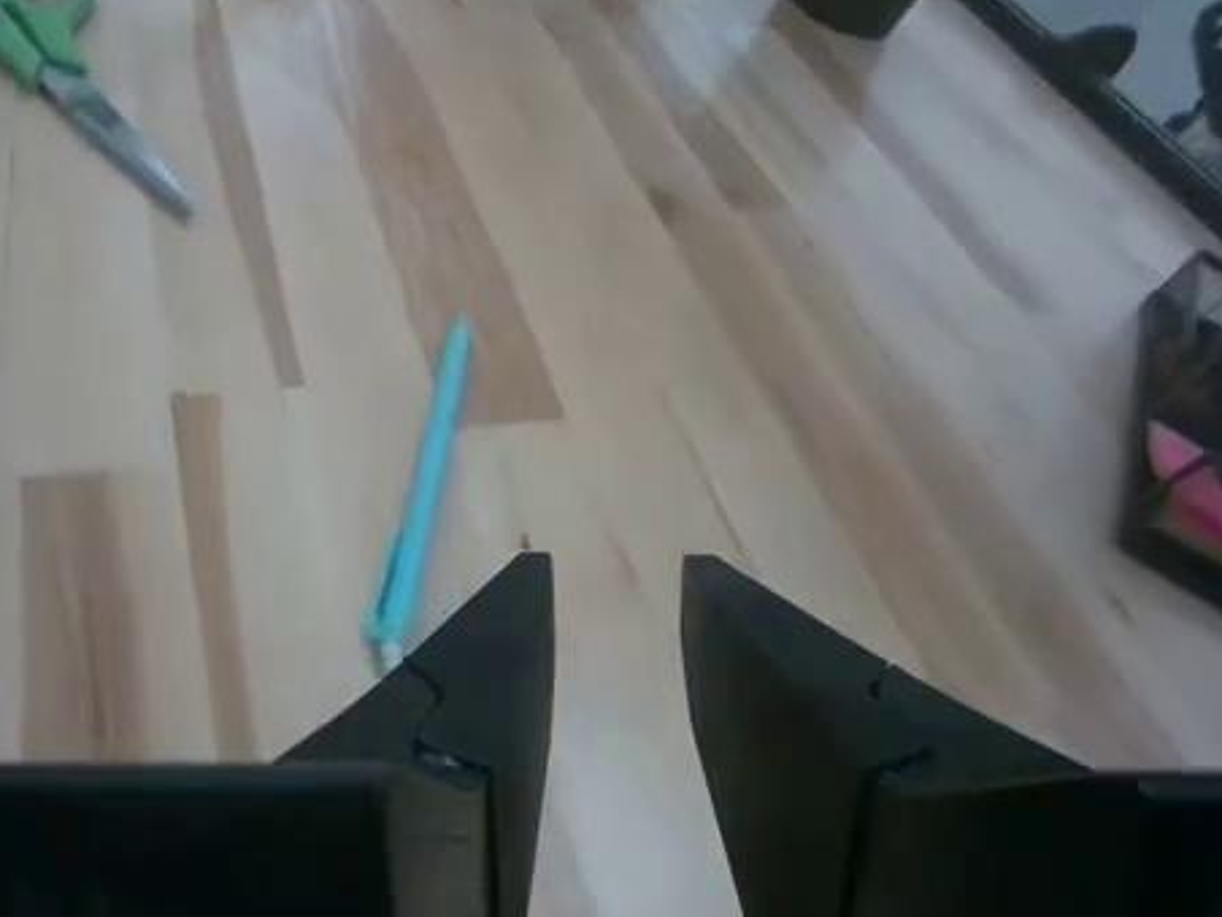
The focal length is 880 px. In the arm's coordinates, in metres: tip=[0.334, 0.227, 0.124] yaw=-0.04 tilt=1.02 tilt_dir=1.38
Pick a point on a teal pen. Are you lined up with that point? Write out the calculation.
Teal pen: pixel (420, 485)
Going straight down, the gripper lands at: (435, 843)
Error right in the picture ≈ -0.012 m
Error up in the picture ≈ 0.108 m
Picture right, in the arm's axes = (cos(yaw), sin(yaw)) = (cos(-0.04), sin(-0.04)) = (0.999, -0.040)
Picture up, in the arm's axes = (-sin(yaw), cos(yaw)) = (0.040, 0.999)
Move = error right × picture right + error up × picture up = -0.012 × (0.999, -0.040) + 0.108 × (0.040, 0.999) = (-0.008, 0.108) m
New position = tip + move = (0.334, 0.227) + (-0.008, 0.108) = (0.326, 0.335) m
Distance to move = √((-0.008)² + 0.108²) = 0.108 m
Lined up (within 0.02 m)? 0.108 ≥ 0.02, so no
